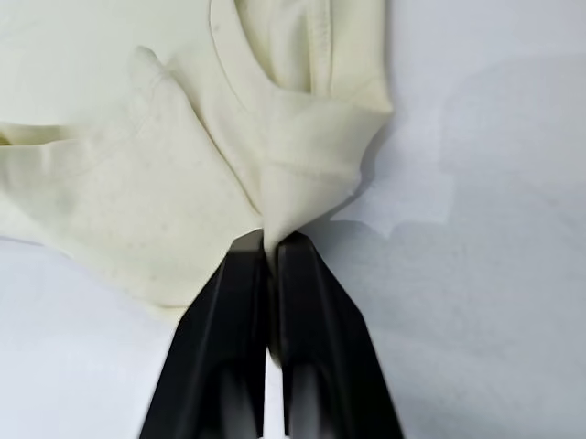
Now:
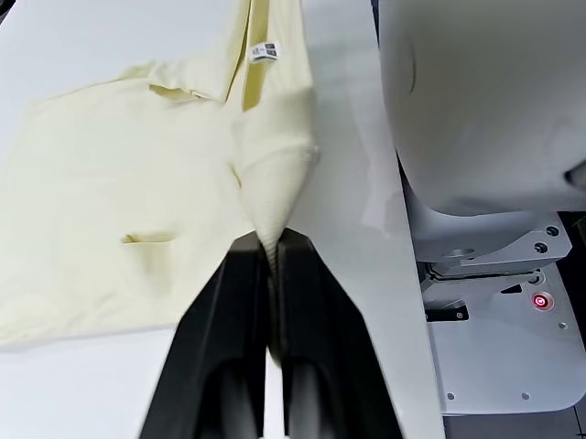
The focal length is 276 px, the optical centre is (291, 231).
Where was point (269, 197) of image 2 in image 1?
moved
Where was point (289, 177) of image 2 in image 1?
moved
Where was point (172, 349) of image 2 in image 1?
on the gripper
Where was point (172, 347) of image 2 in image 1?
on the gripper
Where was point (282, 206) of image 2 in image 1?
moved
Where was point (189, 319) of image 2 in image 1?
on the gripper
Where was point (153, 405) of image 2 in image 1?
on the gripper
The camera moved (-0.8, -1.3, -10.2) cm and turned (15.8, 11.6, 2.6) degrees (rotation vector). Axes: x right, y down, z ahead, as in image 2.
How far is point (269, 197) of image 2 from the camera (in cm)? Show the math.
Same point in image 1: it moved, so can't triangulate
Estimated depth ~ 8.2 cm
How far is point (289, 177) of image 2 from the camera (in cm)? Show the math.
Same point in image 1: it moved, so can't triangulate
Estimated depth ~ 8.7 cm
